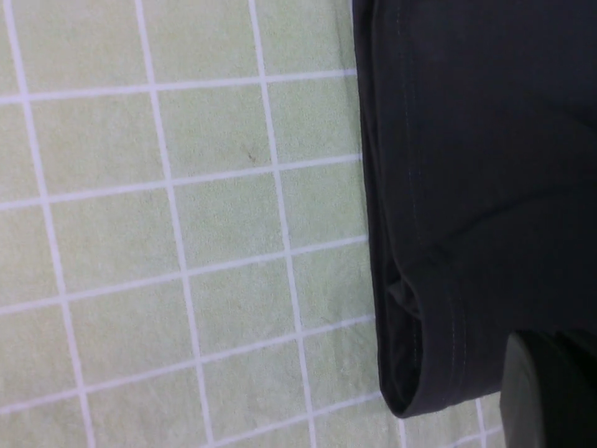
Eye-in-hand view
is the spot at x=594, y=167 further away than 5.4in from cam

yes

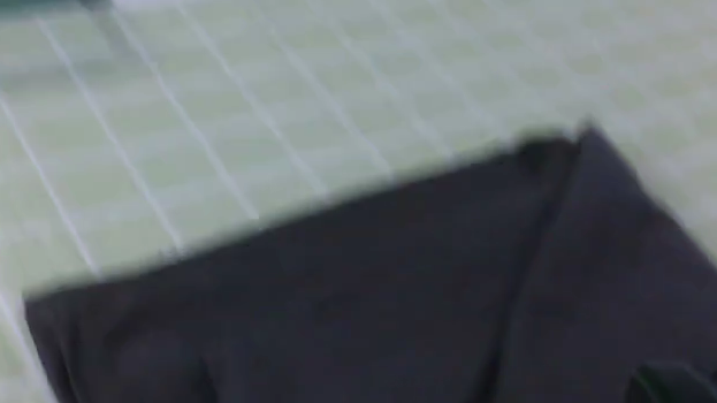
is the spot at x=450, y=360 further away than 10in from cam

yes

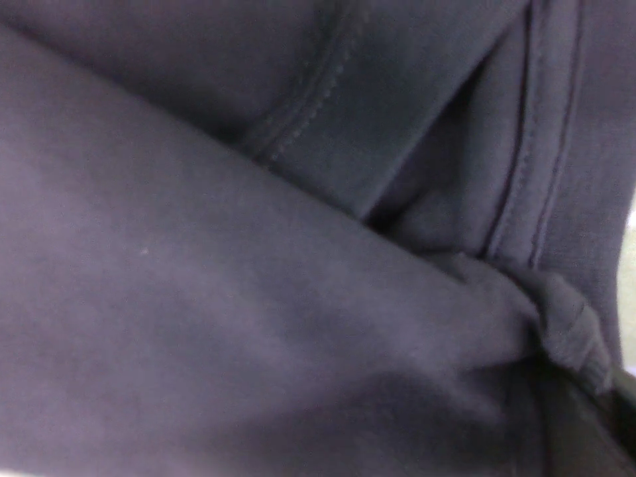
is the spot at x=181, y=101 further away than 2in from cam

yes

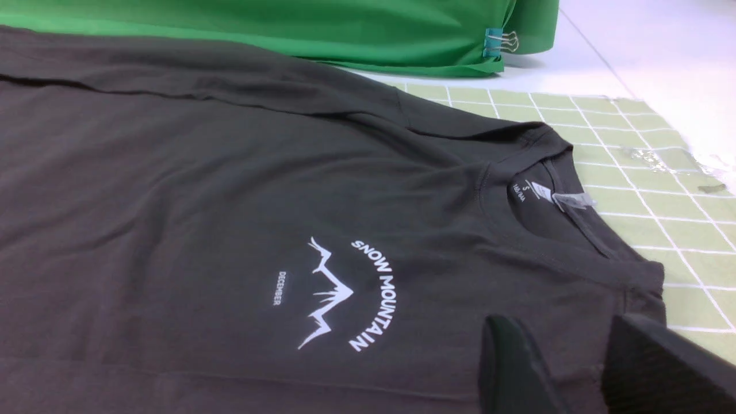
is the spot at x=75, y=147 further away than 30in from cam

no

